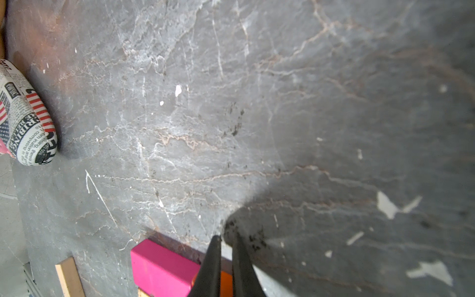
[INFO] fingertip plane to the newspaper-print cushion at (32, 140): 99 mm
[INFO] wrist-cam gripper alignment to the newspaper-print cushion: left by 213 mm / up by 16 mm
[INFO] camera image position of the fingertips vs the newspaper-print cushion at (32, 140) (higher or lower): lower
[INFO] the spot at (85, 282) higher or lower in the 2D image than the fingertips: lower
